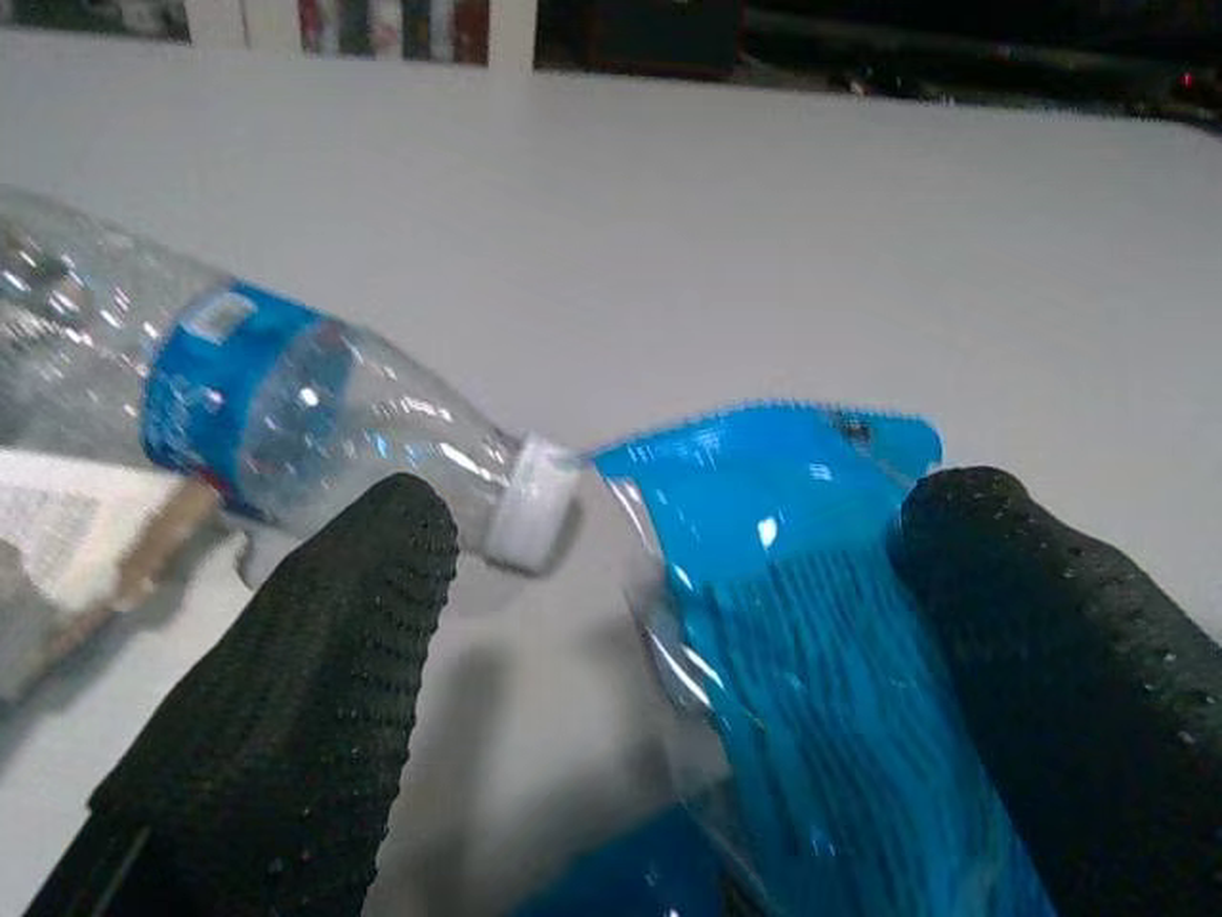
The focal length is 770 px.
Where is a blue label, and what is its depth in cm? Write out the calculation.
Pixel: (226, 342)
Edge pixels: (191, 472), (257, 286)
Size in the image = sqrt((257 - 191)^2 + (472 - 286)^2) = 197 px
Physical size: about 4.4 cm
Depth = focal length * physical size / size in the image = 770 * 4.4 / 197 = 17.2 cm
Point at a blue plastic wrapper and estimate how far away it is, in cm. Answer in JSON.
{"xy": [825, 763], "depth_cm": 8.0}
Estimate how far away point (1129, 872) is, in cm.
6.3
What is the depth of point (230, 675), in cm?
6.2
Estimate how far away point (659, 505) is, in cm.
9.6
